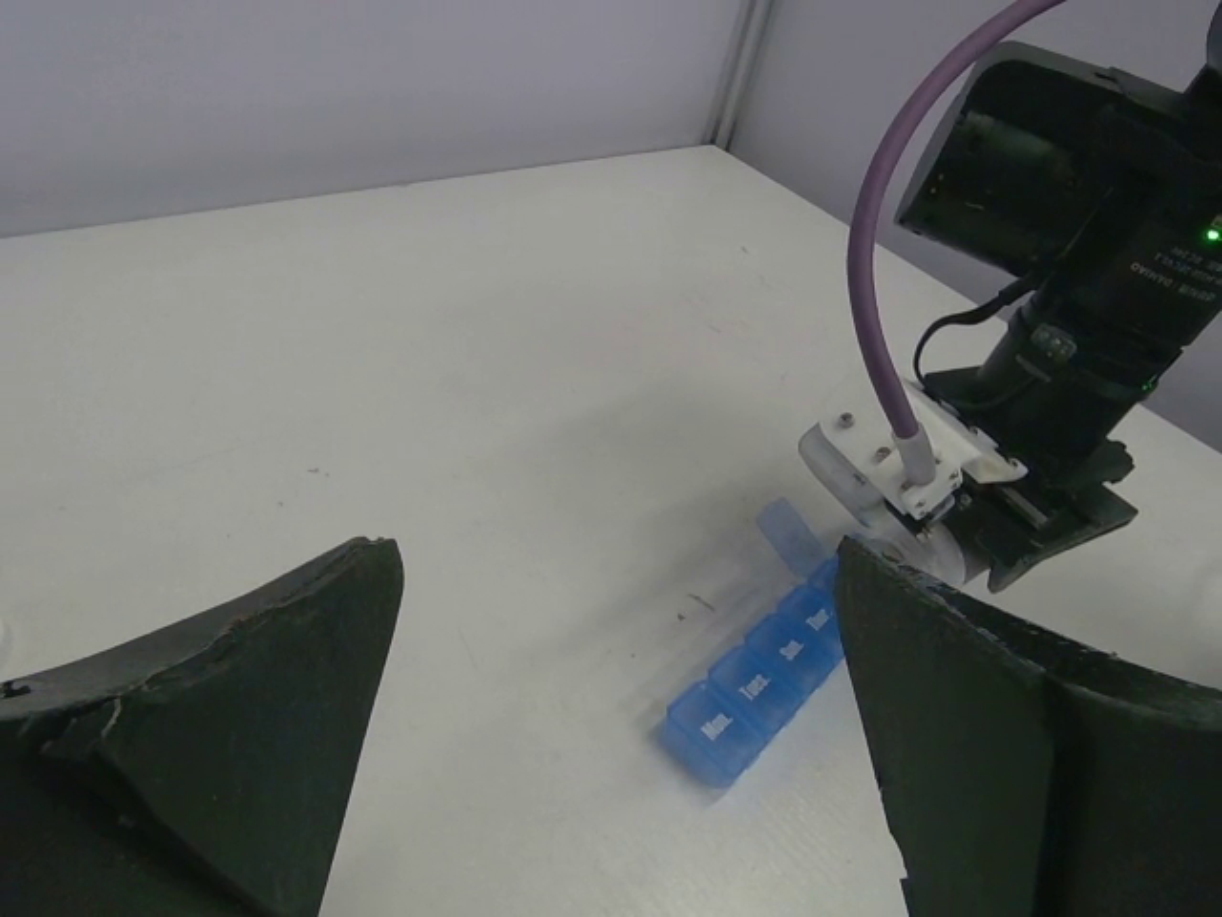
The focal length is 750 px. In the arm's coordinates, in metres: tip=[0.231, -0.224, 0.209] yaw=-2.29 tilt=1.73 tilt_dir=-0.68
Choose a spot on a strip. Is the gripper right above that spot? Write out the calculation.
Strip: at (764, 669)
Where the gripper would land: (507, 897)
Gap right in the image ~ 0.100 m
Gap up in the image ~ 0.093 m
Image right, in the arm's axes = (cos(yaw), sin(yaw)) = (cos(-2.29), sin(-2.29)) = (-0.659, -0.752)
Image up, in the arm's axes = (-sin(yaw), cos(yaw)) = (0.752, -0.659)
Move = gap right * image right + gap up * image up = 0.100 * (-0.659, -0.752) + 0.093 * (0.752, -0.659) = (0.004, -0.136) m
New position = tip + move = (0.231, -0.224) + (0.004, -0.136) = (0.235, -0.360) m
Distance to move = sqrt(0.004**2 + (-0.136)**2) = 0.136 m
Lined up (within 0.02 m)? 0.136 >= 0.02, so no
